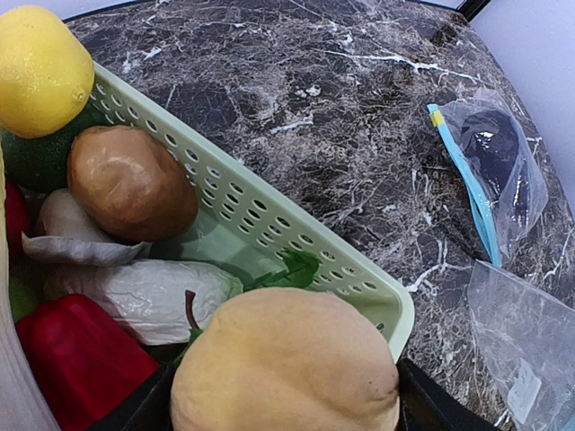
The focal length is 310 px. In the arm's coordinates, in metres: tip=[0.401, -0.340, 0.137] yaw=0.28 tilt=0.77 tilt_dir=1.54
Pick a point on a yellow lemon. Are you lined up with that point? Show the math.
Yellow lemon: at (47, 67)
Where the gripper would land if lowered vertically: (287, 380)
Offset right in the picture ≈ -0.108 m
Offset up in the picture ≈ 0.119 m
Picture right, in the arm's axes = (cos(yaw), sin(yaw)) = (cos(0.28), sin(0.28)) = (0.961, 0.276)
Picture up, in the arm's axes = (-sin(yaw), cos(yaw)) = (-0.276, 0.961)
Move = offset right × picture right + offset up × picture up = -0.108 × (0.961, 0.276) + 0.119 × (-0.276, 0.961) = (-0.137, 0.085) m
Goal = tip + move = (0.401, -0.340) + (-0.137, 0.085) = (0.264, -0.255) m
Length of the move = √((-0.137)² + 0.085²) = 0.161 m
Lined up (within 0.02 m)? 0.161 ≥ 0.02, so no
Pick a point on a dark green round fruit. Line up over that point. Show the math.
Dark green round fruit: at (34, 162)
Where the gripper would land if lowered vertically: (287, 380)
Offset right in the picture ≈ -0.136 m
Offset up in the picture ≈ 0.099 m
Picture right, in the arm's axes = (cos(yaw), sin(yaw)) = (cos(0.28), sin(0.28)) = (0.961, 0.276)
Picture up, in the arm's axes = (-sin(yaw), cos(yaw)) = (-0.276, 0.961)
Move = offset right × picture right + offset up × picture up = -0.136 × (0.961, 0.276) + 0.099 × (-0.276, 0.961) = (-0.158, 0.058) m
Goal = tip + move = (0.401, -0.340) + (-0.158, 0.058) = (0.243, -0.282) m
Length of the move = √((-0.158)² + 0.058²) = 0.168 m
Lined up already (within 0.02 m)? 0.168 ≥ 0.02, so no
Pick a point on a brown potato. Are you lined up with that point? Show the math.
Brown potato: at (127, 181)
Where the gripper would land if lowered vertically: (287, 380)
Offset right in the picture ≈ -0.065 m
Offset up in the picture ≈ 0.078 m
Picture right, in the arm's axes = (cos(yaw), sin(yaw)) = (cos(0.28), sin(0.28)) = (0.961, 0.276)
Picture up, in the arm's axes = (-sin(yaw), cos(yaw)) = (-0.276, 0.961)
Move = offset right × picture right + offset up × picture up = -0.065 × (0.961, 0.276) + 0.078 × (-0.276, 0.961) = (-0.084, 0.057) m
Goal = tip + move = (0.401, -0.340) + (-0.084, 0.057) = (0.317, -0.283) m
Length of the move = √((-0.084)² + 0.057²) = 0.102 m
Lined up (within 0.02 m)? 0.102 ≥ 0.02, so no
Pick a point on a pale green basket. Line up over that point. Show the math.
Pale green basket: at (246, 222)
Where the gripper would land if lowered vertically: (287, 380)
Offset right in the picture ≈ -0.001 m
Offset up in the picture ≈ 0.077 m
Picture right, in the arm's axes = (cos(yaw), sin(yaw)) = (cos(0.28), sin(0.28)) = (0.961, 0.276)
Picture up, in the arm's axes = (-sin(yaw), cos(yaw)) = (-0.276, 0.961)
Move = offset right × picture right + offset up × picture up = -0.001 × (0.961, 0.276) + 0.077 × (-0.276, 0.961) = (-0.022, 0.074) m
Goal = tip + move = (0.401, -0.340) + (-0.022, 0.074) = (0.379, -0.266) m
Length of the move = √((-0.022)² + 0.074²) = 0.077 m
Lined up already (within 0.02 m)? 0.077 ≥ 0.02, so no
